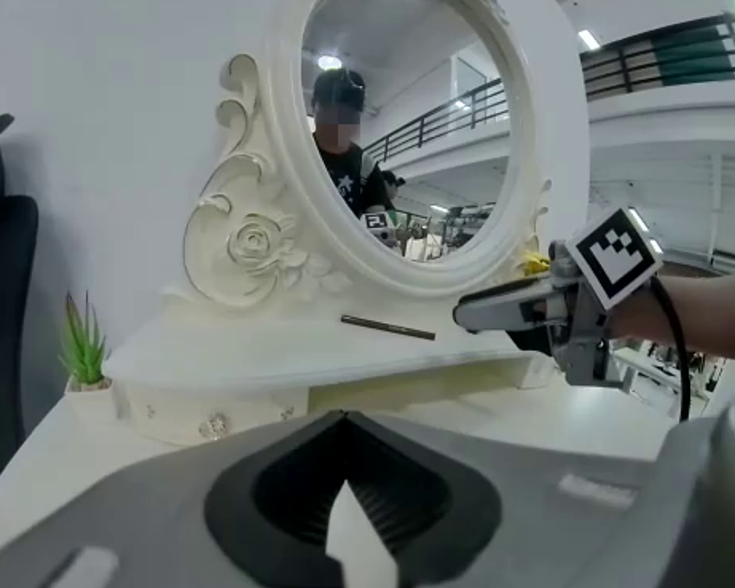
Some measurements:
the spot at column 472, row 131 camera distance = 3.15 m.
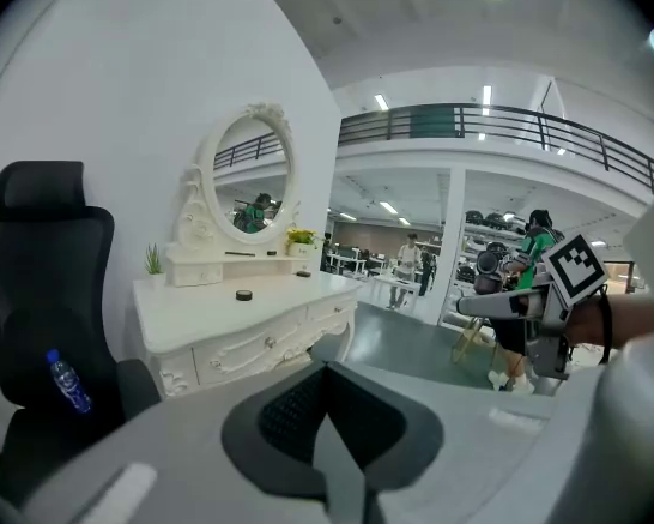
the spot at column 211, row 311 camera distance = 0.39 m.
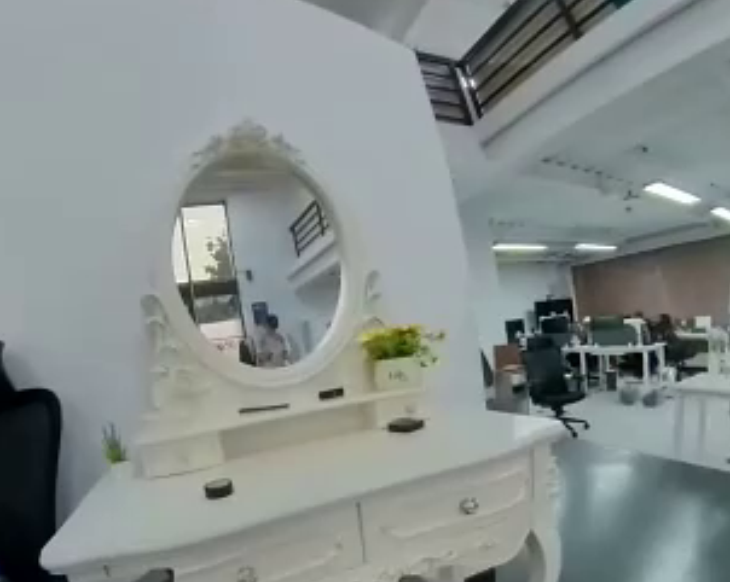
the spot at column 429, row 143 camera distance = 1.29 m.
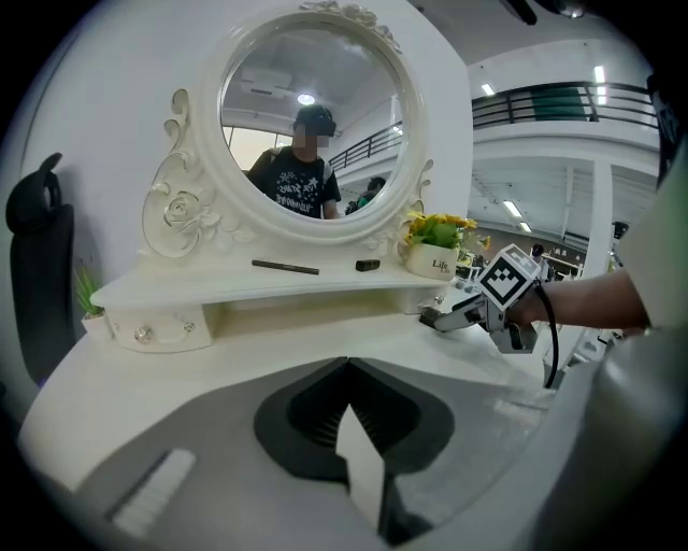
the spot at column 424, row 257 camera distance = 0.36 m.
